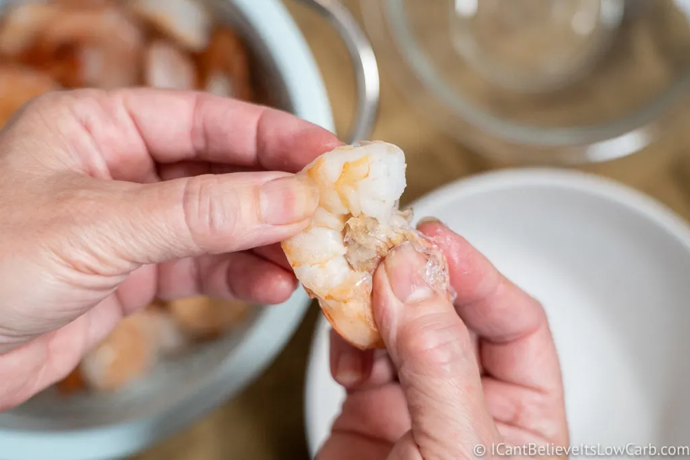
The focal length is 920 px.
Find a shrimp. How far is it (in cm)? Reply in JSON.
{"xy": [356, 236], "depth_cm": 28.7}
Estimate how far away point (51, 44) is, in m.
0.411
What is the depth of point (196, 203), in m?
0.270
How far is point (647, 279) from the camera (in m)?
0.425
